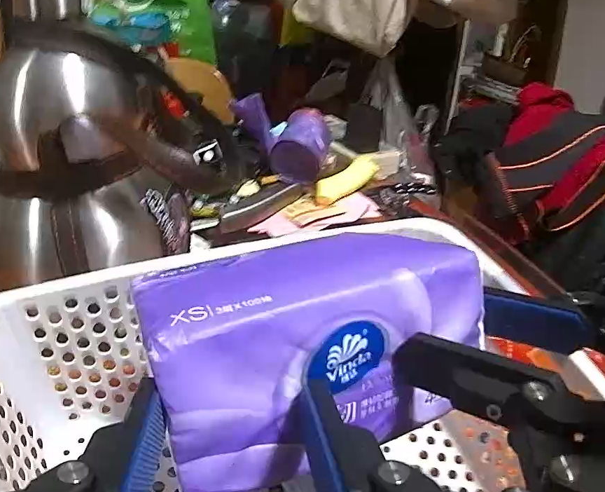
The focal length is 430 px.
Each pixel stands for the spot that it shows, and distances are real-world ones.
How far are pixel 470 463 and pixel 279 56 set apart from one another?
97.3 centimetres

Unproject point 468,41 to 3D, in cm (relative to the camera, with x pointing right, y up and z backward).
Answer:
(86.2, 102.0, -187.7)

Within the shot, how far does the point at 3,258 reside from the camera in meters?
0.243

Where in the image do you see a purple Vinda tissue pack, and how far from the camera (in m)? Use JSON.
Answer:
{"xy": [300, 347], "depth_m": 0.116}

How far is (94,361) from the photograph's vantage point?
225 millimetres

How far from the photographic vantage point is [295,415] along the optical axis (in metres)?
0.116

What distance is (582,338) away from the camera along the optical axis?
129mm

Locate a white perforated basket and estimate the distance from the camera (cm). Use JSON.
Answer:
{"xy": [12, 354], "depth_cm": 18.9}

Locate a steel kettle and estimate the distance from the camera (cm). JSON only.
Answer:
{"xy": [54, 144], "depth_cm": 21.9}

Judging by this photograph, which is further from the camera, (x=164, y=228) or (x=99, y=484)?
(x=164, y=228)

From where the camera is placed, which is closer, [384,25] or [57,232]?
[57,232]

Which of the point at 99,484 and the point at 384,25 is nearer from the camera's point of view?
the point at 99,484

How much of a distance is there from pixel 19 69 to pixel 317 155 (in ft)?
1.144

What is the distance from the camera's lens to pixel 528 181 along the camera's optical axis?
0.692 m

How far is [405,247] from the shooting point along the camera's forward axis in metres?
0.154

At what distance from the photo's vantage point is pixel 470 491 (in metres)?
0.240

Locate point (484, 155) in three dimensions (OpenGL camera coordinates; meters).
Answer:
(0.353, 0.176, -0.765)

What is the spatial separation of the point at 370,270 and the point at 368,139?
1.675 feet

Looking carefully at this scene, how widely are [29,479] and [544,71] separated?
327.3cm

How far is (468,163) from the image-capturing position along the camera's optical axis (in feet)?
2.619
